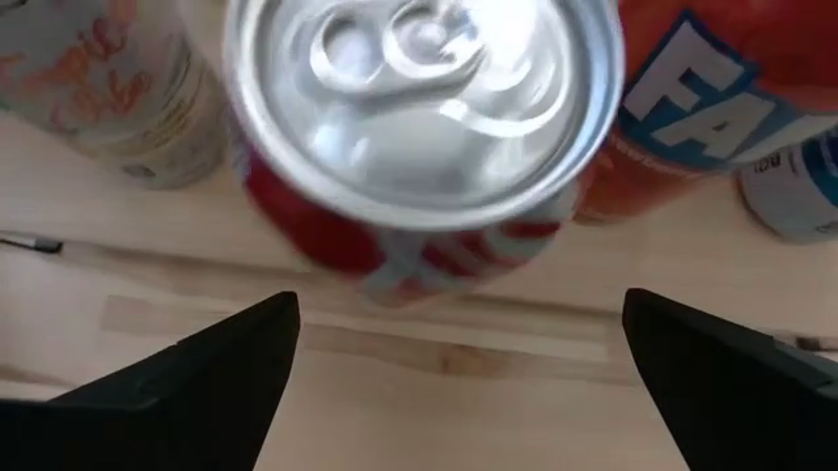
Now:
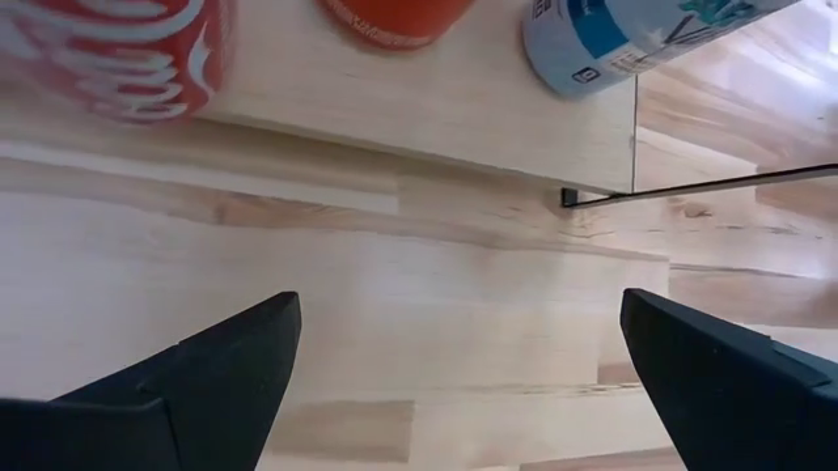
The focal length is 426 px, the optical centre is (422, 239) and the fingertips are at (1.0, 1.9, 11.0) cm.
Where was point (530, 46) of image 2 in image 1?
[753, 197]
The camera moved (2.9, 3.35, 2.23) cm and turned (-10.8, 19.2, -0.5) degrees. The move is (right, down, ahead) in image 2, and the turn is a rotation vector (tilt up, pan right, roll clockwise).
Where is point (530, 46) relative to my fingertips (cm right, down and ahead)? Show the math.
Same point in image 1: (753, 197)
Lens distortion: small
Without the rotation = (753, 197) rotated by (10.8, -19.2, 0.5) degrees = (573, 129)
Parallax in y = 129 - 46 = 83 px
Pixels from centre = 129 - 239 = -110 px
Depth = (focal length · move down - pixels from centre · move ahead) / parallax = (426 · 3.35 - (-110) · 2.23) / 83 = (1427.1 - (-245.3)) / 83 = 1672.4 / 83 = 20.1 cm
Right of the camera = (x - centre x) · depth / focal length = (530 - 422) · 20.1 / 426 = 5.1 cm
Down from the camera = (y - centre y) · depth / focal length = (46 - 239) · 20.1 / 426 = -9.1 cm
From the fingertips = (right, down, depth) - fingertips = (5.1, -9.1, 20.1) - (1.0, 1.9, 11.0) = (4.1, -11.0, 9.1) cm
Would the fingertips close on that exact spot? no
